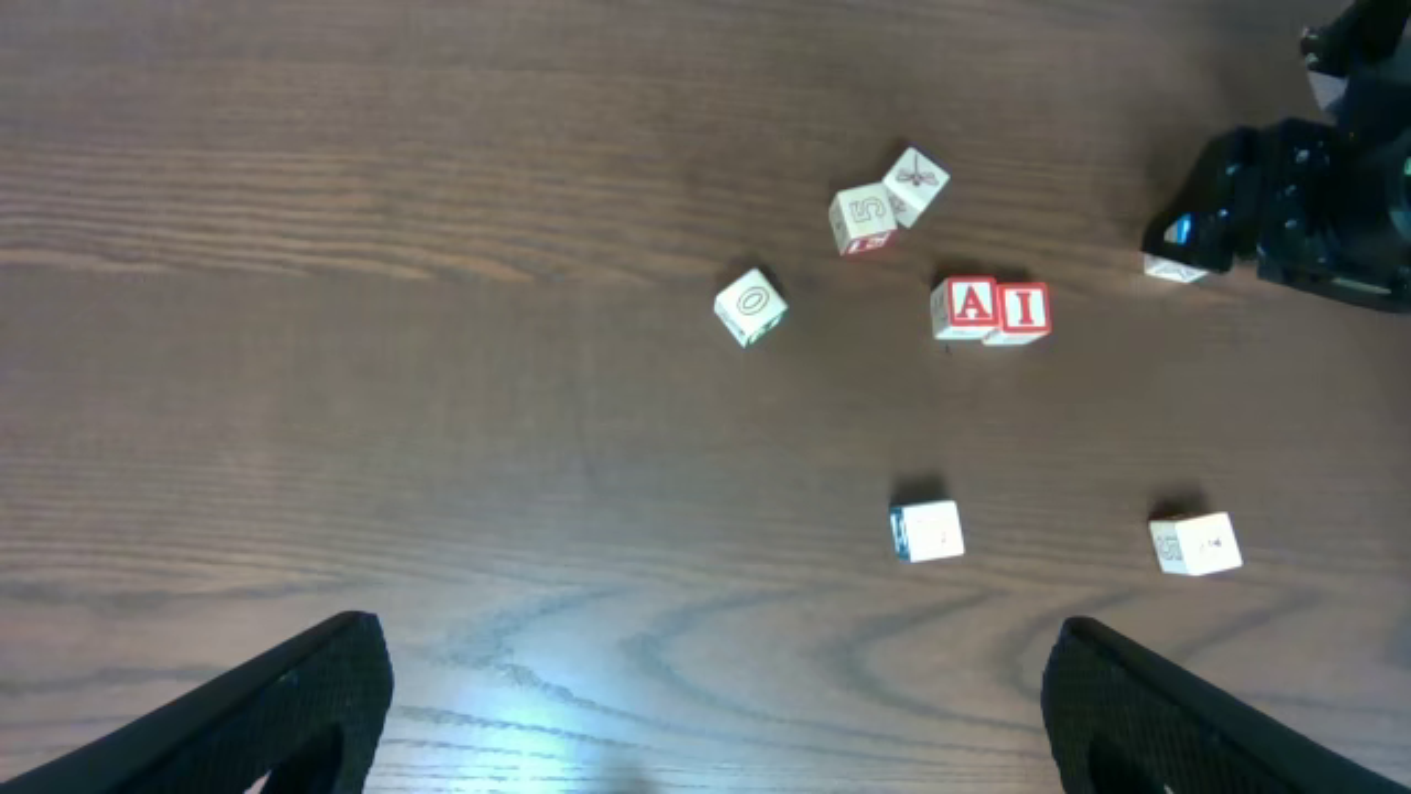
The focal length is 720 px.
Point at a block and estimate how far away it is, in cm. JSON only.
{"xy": [1198, 550], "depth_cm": 39.7}
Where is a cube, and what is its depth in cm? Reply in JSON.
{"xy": [929, 539], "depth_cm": 39.2}
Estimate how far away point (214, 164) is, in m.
0.445
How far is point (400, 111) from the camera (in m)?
0.455
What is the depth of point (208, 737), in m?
0.064
